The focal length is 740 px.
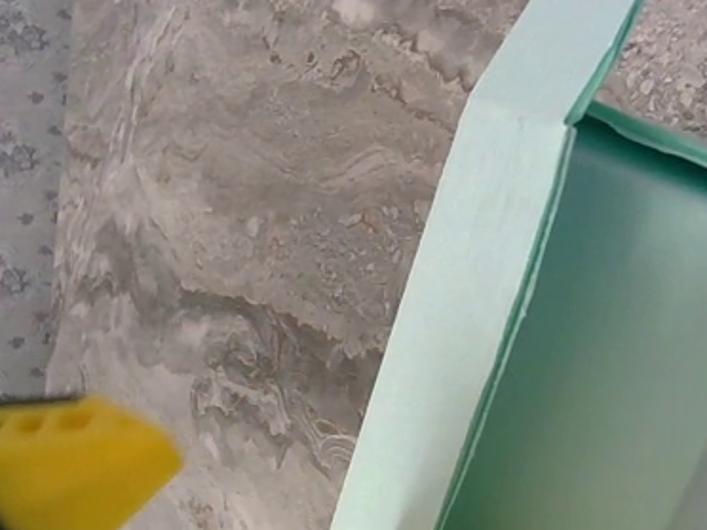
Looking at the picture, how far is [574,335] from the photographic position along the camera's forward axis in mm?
83

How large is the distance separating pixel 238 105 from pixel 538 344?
1.100 ft

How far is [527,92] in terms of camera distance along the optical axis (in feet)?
0.274

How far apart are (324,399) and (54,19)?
586 millimetres

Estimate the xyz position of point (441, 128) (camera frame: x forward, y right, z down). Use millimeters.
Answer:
(263, 32, -48)

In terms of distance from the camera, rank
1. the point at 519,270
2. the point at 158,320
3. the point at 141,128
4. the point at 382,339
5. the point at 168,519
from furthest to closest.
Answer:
1. the point at 141,128
2. the point at 158,320
3. the point at 168,519
4. the point at 382,339
5. the point at 519,270

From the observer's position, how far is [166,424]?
0.434 metres

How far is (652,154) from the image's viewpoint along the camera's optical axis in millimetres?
82

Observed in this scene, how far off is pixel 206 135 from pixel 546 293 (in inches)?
14.43

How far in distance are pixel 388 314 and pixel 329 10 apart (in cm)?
14.3

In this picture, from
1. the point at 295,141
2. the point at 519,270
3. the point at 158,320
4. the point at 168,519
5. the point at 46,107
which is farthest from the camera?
the point at 46,107

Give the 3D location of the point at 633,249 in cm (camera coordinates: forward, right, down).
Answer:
(8.1, 3.1, -0.2)

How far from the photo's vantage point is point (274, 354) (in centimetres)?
34.2

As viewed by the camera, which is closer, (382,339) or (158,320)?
(382,339)

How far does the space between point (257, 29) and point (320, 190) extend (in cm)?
11.4

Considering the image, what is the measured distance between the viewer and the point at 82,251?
1.962 ft

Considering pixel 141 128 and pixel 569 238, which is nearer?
pixel 569 238

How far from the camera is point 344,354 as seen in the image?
0.297 meters

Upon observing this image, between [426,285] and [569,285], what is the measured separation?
21 mm

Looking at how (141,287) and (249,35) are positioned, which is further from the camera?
(141,287)

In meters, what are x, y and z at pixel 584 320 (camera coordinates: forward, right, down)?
(0.082, 0.026, 0.006)

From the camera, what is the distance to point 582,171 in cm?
8.0

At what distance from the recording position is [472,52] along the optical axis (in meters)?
0.255
